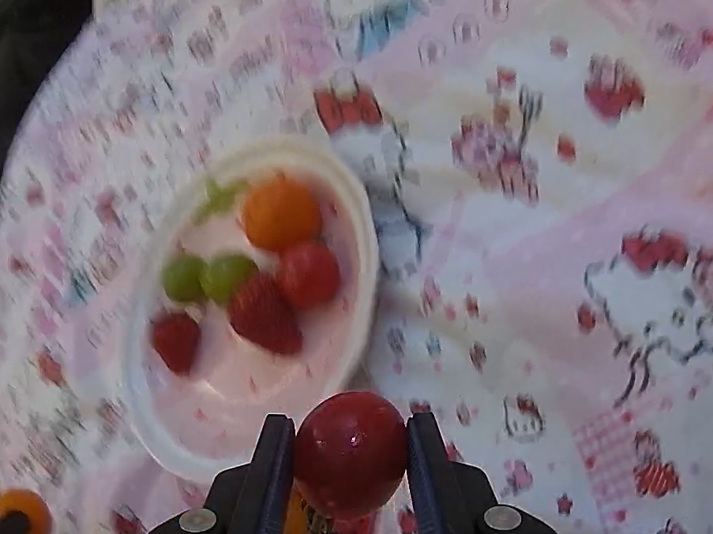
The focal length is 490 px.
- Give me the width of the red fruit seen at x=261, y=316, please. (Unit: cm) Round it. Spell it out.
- three centimetres
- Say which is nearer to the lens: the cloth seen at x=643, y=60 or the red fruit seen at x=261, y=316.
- the cloth
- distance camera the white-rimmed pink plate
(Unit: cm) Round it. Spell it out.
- twenty-seven centimetres
